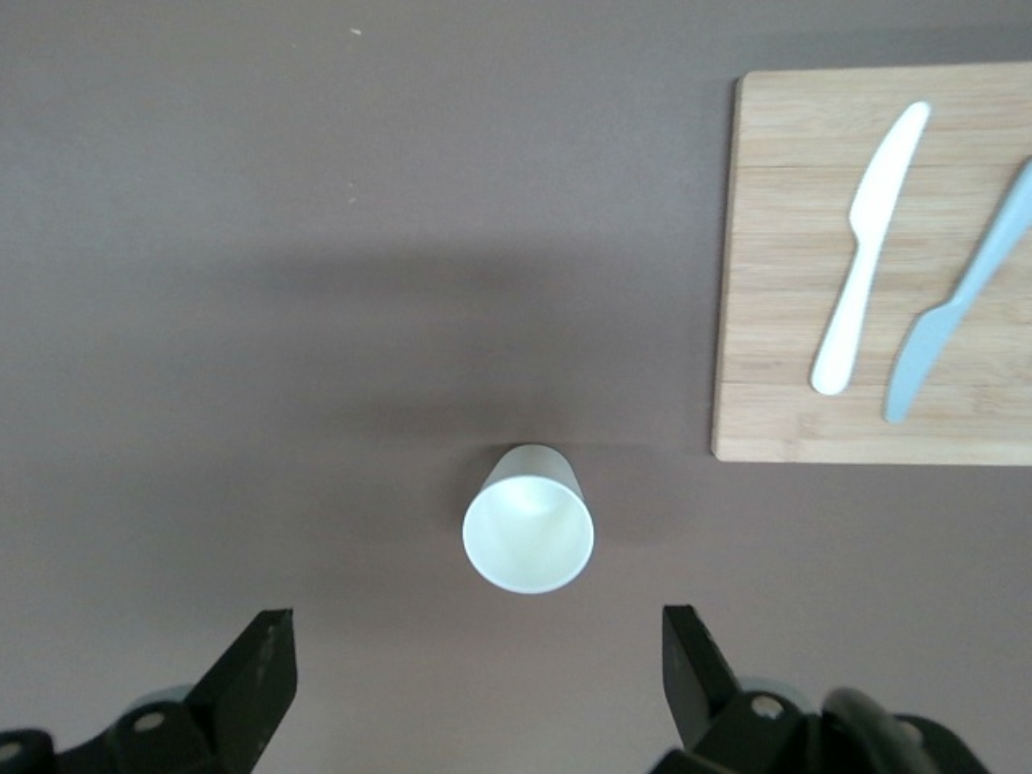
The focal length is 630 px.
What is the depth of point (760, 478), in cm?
43.3
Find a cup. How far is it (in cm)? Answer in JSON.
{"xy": [528, 531], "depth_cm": 43.1}
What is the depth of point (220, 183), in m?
0.404
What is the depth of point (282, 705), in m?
0.142
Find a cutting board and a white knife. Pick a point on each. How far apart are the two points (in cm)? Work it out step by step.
Cutting board: at (811, 128), depth ~ 36.0 cm
White knife: at (876, 197), depth ~ 36.5 cm
Difference across the image ~ 5.6 cm
Depth difference = 36.5 - 36.0 = 0.5 cm
Total distance = sqrt(difference across the image**2 + depth difference**2) = sqrt(5.6**2 + 0.5**2) = 5.6 cm
